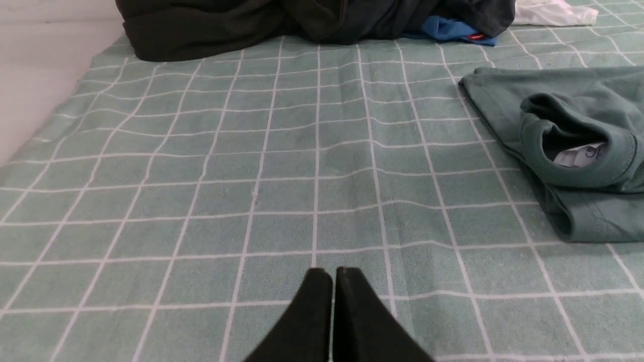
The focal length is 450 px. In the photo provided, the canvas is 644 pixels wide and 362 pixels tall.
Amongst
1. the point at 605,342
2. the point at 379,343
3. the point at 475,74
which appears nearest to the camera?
the point at 379,343

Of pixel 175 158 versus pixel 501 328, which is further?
pixel 175 158

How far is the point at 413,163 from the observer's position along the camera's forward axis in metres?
0.37

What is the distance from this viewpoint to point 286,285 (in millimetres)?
285

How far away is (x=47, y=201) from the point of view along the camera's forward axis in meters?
0.37

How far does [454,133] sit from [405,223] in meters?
0.13

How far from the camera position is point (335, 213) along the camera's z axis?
333mm

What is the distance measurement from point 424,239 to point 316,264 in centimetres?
7.4

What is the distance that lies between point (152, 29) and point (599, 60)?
51.1 centimetres

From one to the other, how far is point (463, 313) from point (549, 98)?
0.17 metres

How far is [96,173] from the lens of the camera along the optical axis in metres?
0.39

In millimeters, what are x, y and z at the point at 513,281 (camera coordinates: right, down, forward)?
(114, 58, 275)

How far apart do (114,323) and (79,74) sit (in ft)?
1.42

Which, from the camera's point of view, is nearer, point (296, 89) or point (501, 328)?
point (501, 328)

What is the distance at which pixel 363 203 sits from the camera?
13.26 inches

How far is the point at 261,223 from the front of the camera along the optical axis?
0.33 metres

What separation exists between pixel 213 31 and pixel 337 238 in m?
0.36

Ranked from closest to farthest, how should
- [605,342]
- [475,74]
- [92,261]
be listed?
1. [605,342]
2. [92,261]
3. [475,74]

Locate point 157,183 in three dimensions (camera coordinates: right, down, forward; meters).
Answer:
(-0.137, -0.002, 0.375)

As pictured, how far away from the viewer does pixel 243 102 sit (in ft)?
1.55

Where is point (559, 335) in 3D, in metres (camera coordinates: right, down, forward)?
(0.127, 0.081, 0.246)

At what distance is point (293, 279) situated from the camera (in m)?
0.29

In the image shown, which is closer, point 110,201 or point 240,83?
point 110,201
